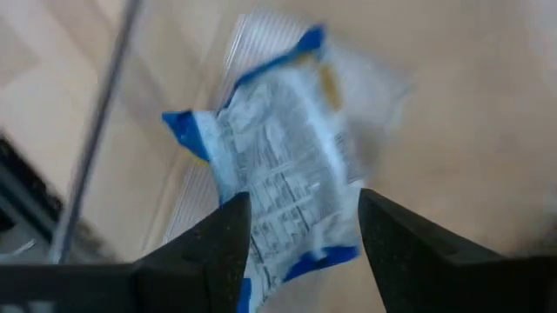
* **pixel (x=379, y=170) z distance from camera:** 19.5 centimeters
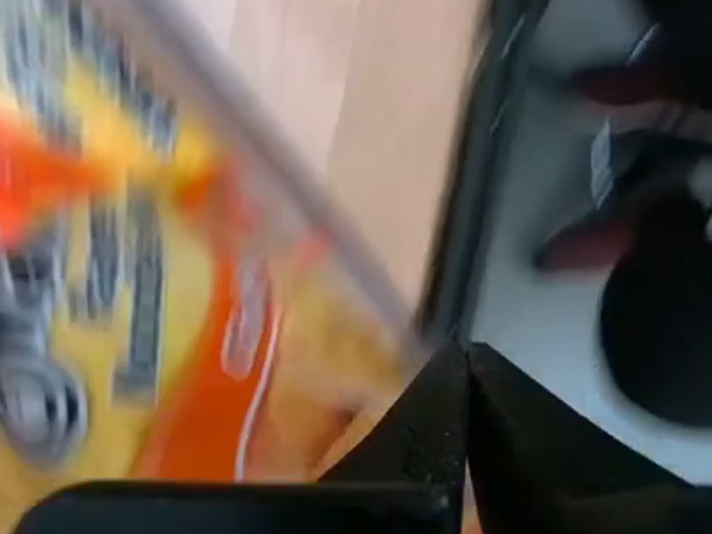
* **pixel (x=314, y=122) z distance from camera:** 24.3 centimeters
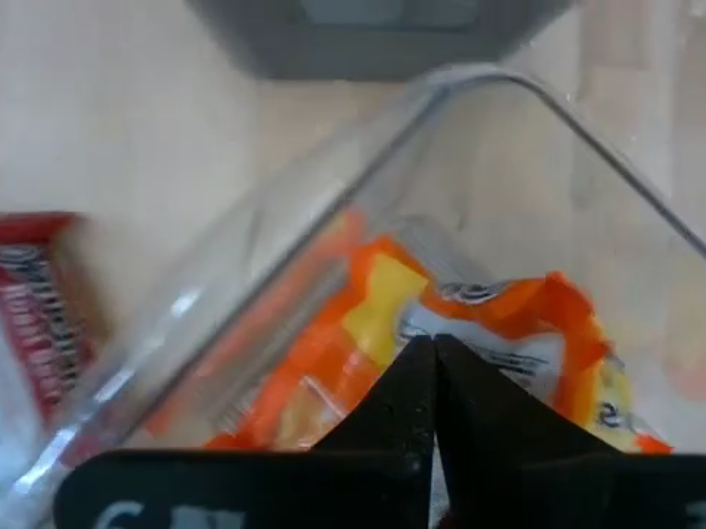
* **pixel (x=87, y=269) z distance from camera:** 19.2 centimeters
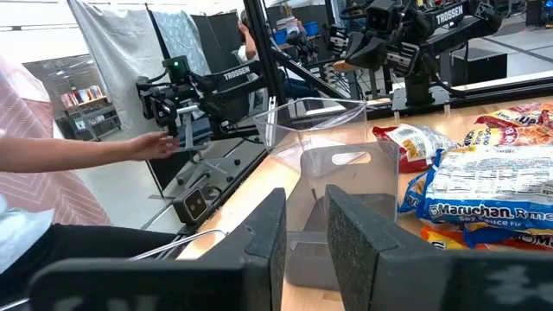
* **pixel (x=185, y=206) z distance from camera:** 45.6 centimeters
